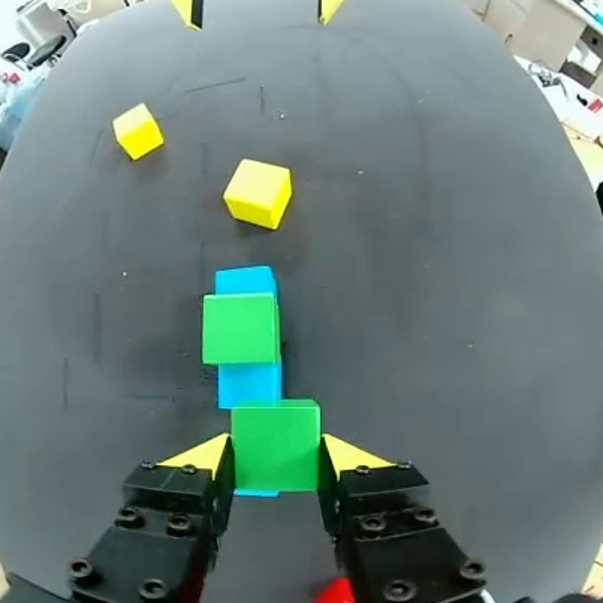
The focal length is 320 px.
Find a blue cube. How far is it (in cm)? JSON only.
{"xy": [252, 380], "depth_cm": 15.6}
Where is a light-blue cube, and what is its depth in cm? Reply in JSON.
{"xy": [235, 282], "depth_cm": 16.3}
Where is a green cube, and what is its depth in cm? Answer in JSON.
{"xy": [276, 436], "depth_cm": 10.9}
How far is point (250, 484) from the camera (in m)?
0.11
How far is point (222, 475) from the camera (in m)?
0.09
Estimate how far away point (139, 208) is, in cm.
21.3
